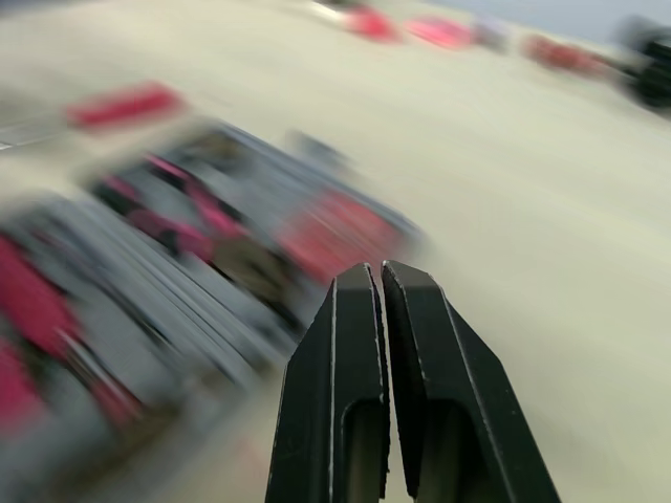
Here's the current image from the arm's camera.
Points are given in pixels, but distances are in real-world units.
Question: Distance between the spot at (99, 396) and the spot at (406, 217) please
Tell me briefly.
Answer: Somewhere around 18.3 cm.

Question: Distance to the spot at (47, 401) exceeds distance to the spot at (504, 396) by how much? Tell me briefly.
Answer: Roughly 10.7 cm farther from the camera.

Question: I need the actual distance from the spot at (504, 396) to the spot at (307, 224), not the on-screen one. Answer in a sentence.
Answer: I get 19.4 cm.

